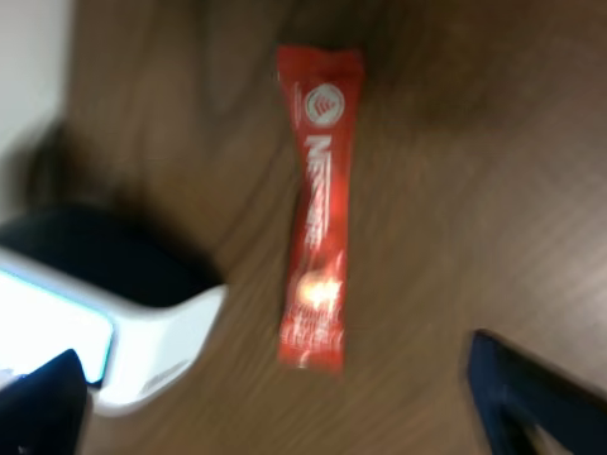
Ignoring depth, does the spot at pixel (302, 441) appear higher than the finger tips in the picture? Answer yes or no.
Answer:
no
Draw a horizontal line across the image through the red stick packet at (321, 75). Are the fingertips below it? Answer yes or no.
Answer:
yes
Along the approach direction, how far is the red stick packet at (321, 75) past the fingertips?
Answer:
3.9 inches
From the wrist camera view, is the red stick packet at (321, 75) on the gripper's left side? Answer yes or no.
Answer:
no
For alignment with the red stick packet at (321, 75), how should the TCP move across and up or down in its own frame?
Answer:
right: 0.8 inches and up: 2.3 inches
